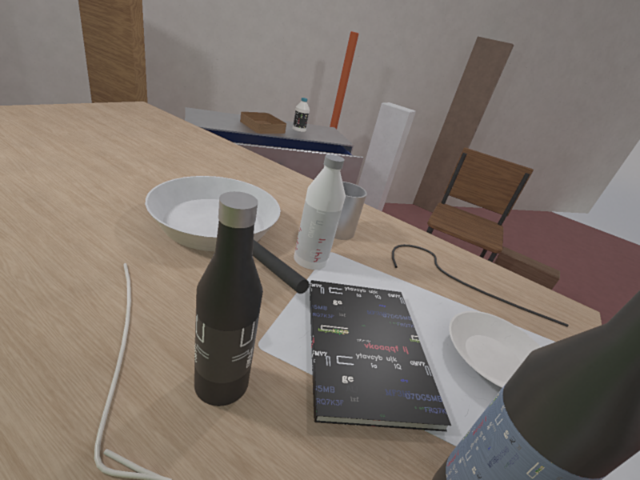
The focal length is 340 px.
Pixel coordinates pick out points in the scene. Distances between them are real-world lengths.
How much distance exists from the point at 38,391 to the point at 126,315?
11.5cm

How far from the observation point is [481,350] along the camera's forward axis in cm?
51.3

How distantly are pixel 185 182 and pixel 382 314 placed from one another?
1.551ft

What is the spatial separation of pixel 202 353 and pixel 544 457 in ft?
0.929

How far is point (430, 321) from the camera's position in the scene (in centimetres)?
55.1

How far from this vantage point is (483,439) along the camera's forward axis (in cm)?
27.1

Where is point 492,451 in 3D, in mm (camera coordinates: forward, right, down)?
(260, 131, 161)

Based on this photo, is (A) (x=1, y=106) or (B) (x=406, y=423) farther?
(A) (x=1, y=106)

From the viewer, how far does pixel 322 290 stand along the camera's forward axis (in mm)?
538

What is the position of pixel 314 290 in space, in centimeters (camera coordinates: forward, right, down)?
(53.4, -0.9, 7.9)

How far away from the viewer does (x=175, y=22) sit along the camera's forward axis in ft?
6.845

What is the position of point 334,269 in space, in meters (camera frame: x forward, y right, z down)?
(0.617, 0.027, 0.053)

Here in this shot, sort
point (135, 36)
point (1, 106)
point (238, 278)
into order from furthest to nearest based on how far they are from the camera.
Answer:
1. point (135, 36)
2. point (1, 106)
3. point (238, 278)

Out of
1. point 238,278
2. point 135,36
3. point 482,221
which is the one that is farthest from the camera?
point 482,221

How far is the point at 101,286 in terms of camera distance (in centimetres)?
47.1

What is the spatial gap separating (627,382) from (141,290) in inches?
20.22

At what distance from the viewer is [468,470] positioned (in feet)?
0.928

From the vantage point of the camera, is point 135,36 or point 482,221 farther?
point 482,221

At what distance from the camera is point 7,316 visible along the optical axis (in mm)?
402

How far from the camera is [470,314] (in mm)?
551

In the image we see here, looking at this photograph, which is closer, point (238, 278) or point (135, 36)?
point (238, 278)

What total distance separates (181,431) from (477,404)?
350 mm

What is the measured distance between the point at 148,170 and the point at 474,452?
31.99 inches
